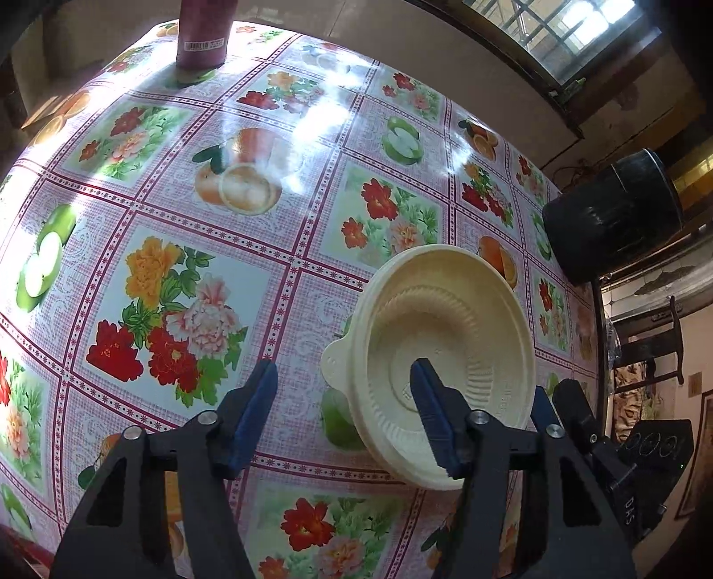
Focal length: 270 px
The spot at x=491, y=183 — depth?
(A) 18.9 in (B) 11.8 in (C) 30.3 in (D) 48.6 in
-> (B)
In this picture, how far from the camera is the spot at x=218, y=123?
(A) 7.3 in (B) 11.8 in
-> (A)
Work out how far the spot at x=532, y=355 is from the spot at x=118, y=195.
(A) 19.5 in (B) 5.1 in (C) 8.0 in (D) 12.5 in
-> (D)
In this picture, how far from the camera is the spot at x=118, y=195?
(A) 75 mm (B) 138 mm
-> (B)
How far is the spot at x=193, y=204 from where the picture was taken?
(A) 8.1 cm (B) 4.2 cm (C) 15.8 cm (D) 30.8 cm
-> (C)
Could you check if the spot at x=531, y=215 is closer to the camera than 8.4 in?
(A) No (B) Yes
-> (A)
